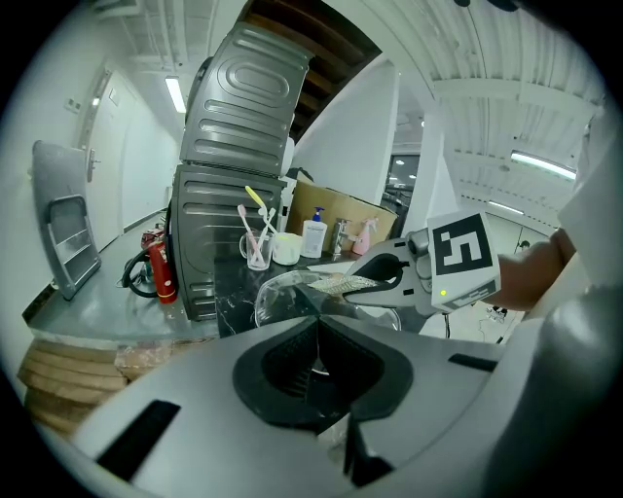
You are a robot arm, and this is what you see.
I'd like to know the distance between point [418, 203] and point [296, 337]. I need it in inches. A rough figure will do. Around 82 inches.
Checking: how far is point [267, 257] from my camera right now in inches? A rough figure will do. It's roughly 17 inches from the lens.
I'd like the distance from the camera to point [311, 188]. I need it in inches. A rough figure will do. Looks like 34 inches.
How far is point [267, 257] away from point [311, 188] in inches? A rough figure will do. 24 inches or so.
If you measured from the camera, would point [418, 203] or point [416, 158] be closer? Point [418, 203] is the nearer one.
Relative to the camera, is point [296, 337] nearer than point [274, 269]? Yes.
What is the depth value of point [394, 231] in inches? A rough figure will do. Point [394, 231] sits about 72 inches away.
